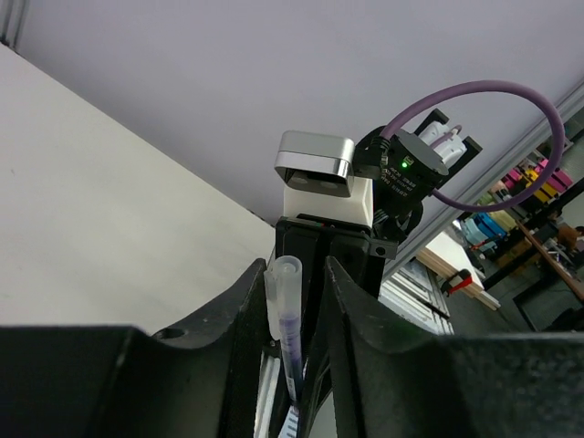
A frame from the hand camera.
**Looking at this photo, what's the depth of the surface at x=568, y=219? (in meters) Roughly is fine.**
4.10 meters.

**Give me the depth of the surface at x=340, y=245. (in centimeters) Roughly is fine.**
21 centimeters.

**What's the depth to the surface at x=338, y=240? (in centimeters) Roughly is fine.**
21 centimeters.

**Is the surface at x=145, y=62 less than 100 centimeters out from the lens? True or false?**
True.

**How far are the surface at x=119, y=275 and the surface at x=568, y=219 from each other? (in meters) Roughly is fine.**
4.94 meters.

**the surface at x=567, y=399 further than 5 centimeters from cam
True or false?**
False.

